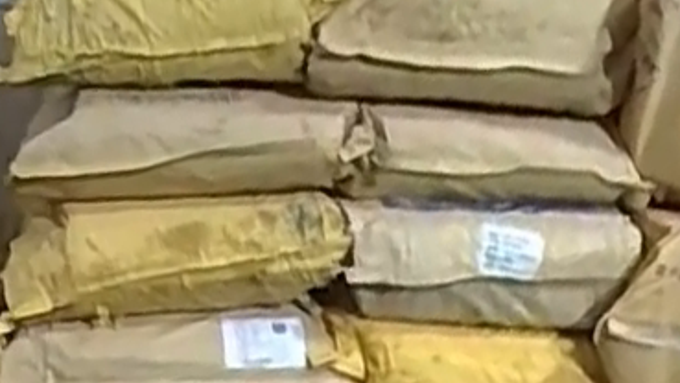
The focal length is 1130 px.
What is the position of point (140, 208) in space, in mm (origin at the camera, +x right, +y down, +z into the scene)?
(-240, 21, 1347)

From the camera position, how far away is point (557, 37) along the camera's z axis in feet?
4.583

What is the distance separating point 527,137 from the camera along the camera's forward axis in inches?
55.83

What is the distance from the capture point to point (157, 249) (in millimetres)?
1290

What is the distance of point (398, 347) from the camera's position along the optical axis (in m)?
1.390

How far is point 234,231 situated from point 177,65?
0.689 feet

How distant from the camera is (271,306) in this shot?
1.385 meters

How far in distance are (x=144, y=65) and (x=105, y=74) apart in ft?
0.170

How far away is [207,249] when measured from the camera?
4.288 feet

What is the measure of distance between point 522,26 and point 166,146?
45.7cm

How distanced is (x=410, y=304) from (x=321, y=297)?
0.109 meters

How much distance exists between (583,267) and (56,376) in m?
0.661

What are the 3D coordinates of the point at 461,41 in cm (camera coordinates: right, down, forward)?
(14.6, -18.2, 138.6)

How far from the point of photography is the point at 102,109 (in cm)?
129.2

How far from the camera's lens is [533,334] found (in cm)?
144.2

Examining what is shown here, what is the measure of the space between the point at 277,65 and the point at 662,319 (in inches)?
21.91

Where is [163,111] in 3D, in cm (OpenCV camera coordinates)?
(-20.3, -9.2, 128.6)

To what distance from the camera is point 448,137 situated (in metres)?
1.384
